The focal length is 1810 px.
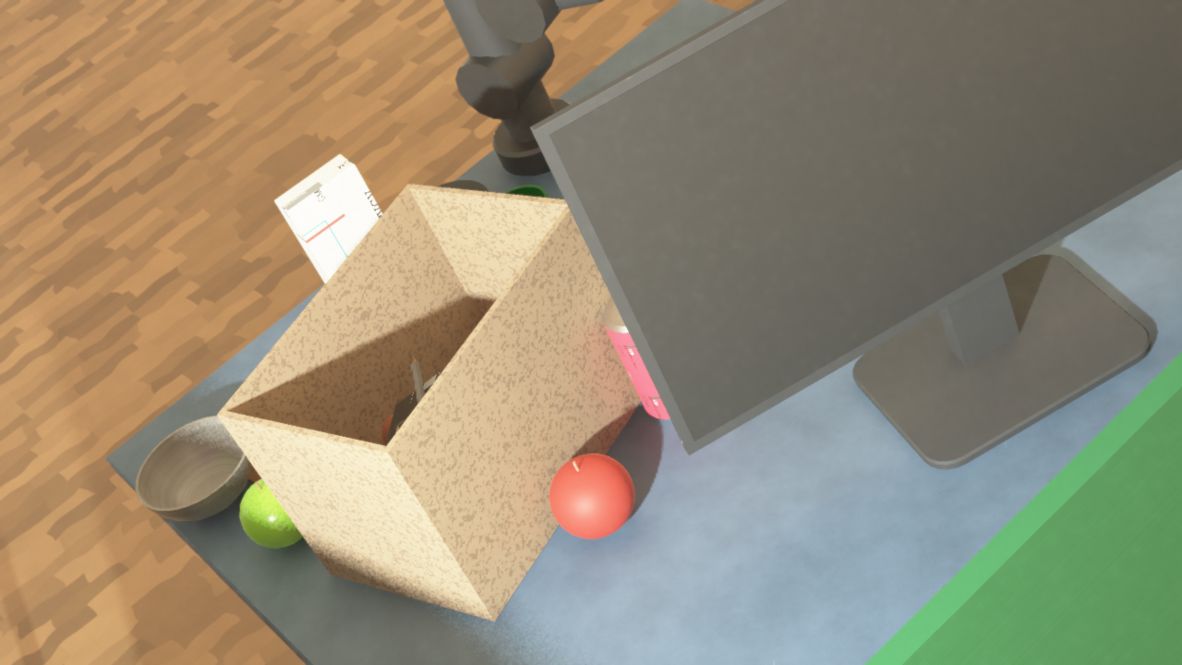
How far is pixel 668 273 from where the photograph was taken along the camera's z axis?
1391 mm

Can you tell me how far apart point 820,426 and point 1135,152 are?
1.158ft

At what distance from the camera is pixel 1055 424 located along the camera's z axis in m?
1.502

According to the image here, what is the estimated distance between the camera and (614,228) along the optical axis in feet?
4.432

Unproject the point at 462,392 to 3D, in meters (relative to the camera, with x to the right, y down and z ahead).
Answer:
(-0.106, 0.050, 1.495)

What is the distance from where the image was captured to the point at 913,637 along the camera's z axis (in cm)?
114.9

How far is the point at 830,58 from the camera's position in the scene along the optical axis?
1342 millimetres

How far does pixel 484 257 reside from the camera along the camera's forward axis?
1.719 metres

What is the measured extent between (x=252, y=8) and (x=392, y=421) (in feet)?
10.495

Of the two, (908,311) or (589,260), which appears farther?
(589,260)

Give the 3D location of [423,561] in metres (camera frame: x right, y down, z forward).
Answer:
(-0.143, 0.196, 1.551)

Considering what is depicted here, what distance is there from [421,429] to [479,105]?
636 mm

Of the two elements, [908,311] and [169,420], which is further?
[169,420]

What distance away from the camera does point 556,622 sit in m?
1.543

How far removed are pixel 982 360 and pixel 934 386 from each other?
0.048 metres

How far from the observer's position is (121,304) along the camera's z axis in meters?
3.818

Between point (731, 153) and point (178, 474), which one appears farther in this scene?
point (178, 474)
